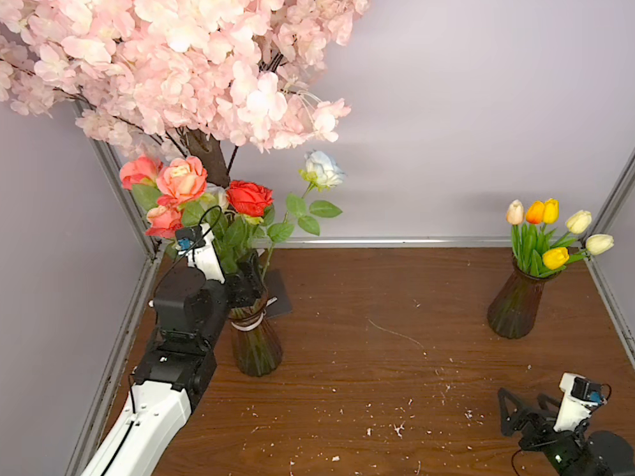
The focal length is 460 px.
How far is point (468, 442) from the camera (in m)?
0.892
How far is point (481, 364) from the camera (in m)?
1.001
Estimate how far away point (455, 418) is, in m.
0.924
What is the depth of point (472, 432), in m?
0.903
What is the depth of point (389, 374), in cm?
98.8
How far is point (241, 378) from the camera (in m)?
0.984
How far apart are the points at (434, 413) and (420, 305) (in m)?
0.268
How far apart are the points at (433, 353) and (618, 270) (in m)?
0.605
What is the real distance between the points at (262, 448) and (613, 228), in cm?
100.3
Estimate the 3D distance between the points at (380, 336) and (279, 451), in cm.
33.3
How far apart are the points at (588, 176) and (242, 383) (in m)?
0.925
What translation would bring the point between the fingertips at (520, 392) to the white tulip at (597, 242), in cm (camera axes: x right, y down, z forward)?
14.4, -26.6, 1.4
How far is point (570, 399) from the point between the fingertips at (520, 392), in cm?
11.0
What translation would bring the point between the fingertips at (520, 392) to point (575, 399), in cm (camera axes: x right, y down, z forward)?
4.2, -1.5, -10.9
